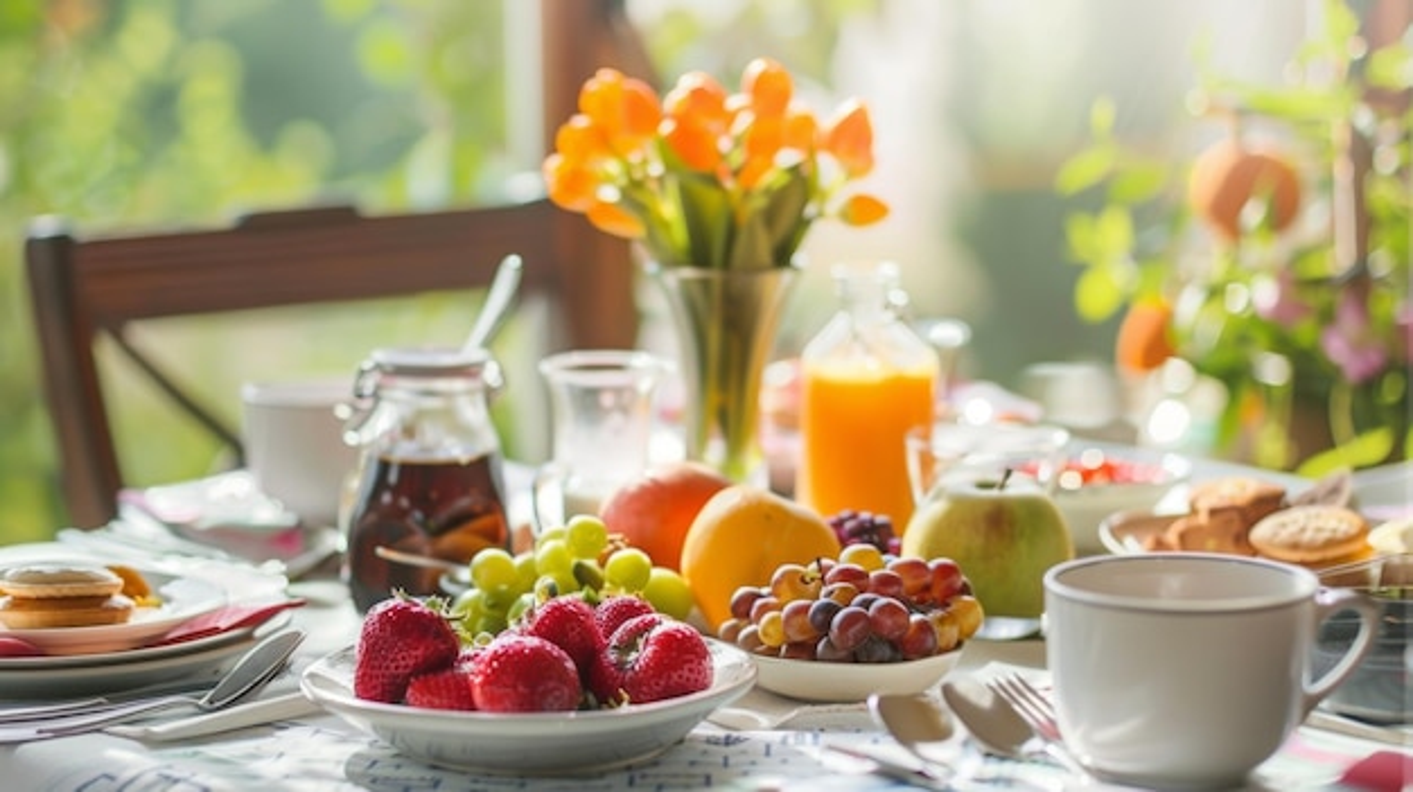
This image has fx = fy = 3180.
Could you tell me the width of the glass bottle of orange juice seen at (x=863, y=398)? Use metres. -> ~0.075 m
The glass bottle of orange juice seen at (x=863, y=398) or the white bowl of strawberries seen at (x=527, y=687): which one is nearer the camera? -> the white bowl of strawberries
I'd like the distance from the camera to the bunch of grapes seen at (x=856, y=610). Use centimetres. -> ~144.7 cm
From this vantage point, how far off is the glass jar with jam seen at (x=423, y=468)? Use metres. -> ~1.658 m
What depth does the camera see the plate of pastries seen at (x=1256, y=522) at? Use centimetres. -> ~165.6 cm
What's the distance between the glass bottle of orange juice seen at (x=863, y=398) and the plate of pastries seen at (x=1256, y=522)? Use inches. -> ~10.3 in
